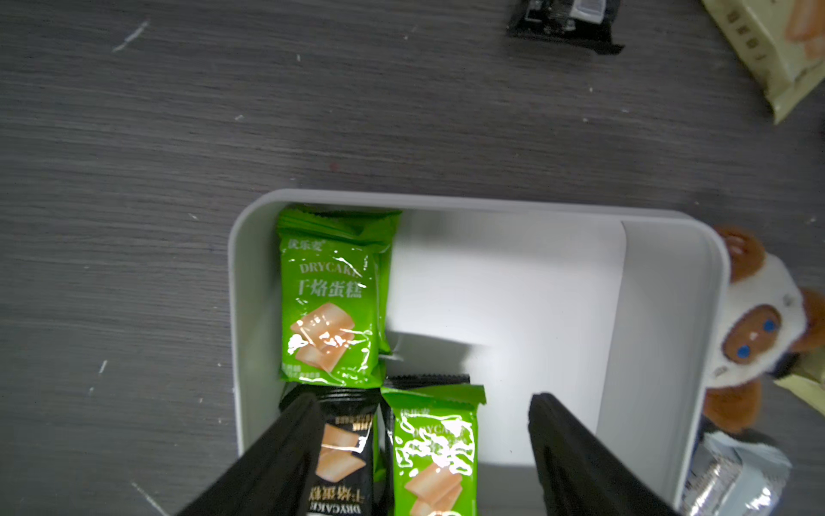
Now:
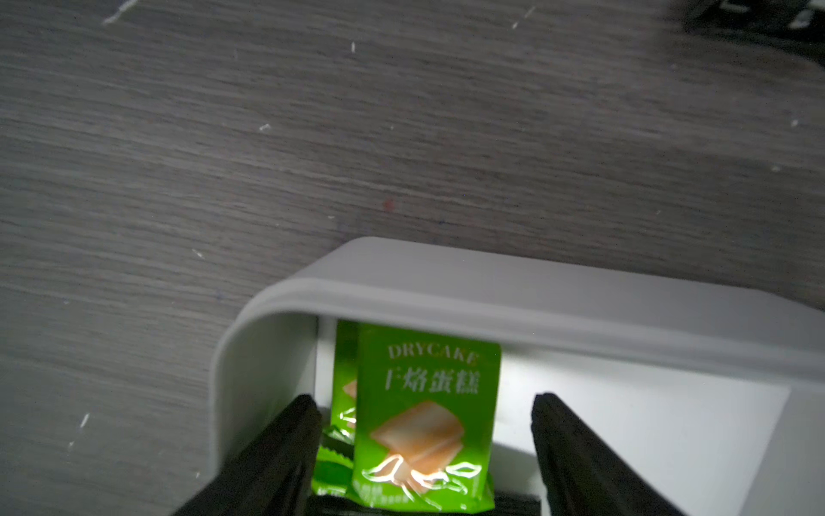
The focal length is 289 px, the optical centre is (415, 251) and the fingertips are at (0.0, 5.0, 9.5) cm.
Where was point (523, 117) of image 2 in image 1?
[419, 97]
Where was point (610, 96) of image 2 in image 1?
[474, 79]
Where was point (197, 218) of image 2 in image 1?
[191, 189]
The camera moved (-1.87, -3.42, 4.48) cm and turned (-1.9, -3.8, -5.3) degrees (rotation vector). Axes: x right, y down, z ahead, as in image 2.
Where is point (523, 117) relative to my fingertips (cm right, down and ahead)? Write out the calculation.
Same point in image 1: (419, 97)
Lens distortion: small
Without the rotation = (419, 97) rotated by (1.9, 3.8, 5.3) degrees = (453, 86)
Shift in x = 453 − 523 = -70 px
Pixels from centre = 453 − 415 = 38 px
Depth = (focal length × move right − pixels from centre × move ahead) ÷ shift = (289 × (-1.87) − 38 × 4.48) ÷ (-70) = (-540.43 − 170.24) ÷ (-70) = -710.67 ÷ (-70) = 10.2 cm
Right of the camera ≈ 3.8 cm
Down from the camera ≈ -4.4 cm
From the fingertips = (right, down, depth) − fingertips = (3.8, -4.4, 10.2) − (0.0, 5.0, 9.5) = (3.8, -9.4, 0.7) cm
Would closing now pinch that exact spot? no
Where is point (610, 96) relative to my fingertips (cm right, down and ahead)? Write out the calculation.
Same point in image 1: (474, 79)
Lens distortion: small
Without the rotation = (474, 79) rotated by (1.9, 3.8, 5.3) degrees = (513, 70)
Shift in x = 513 − 610 = -97 px
Pixels from centre = 513 − 415 = 98 px
Depth = (focal length × move right − pixels from centre × move ahead) ÷ shift = (289 × (-1.87) − 98 × 4.48) ÷ (-97) = (-540.43 − 439.04) ÷ (-97) = -979.47 ÷ (-97) = 10.1 cm
Right of the camera ≈ 6.8 cm
Down from the camera ≈ -5.1 cm
From the fingertips = (right, down, depth) − fingertips = (6.8, -5.1, 10.1) − (0.0, 5.0, 9.5) = (6.8, -10.1, 0.6) cm
Would closing now pinch that exact spot? no
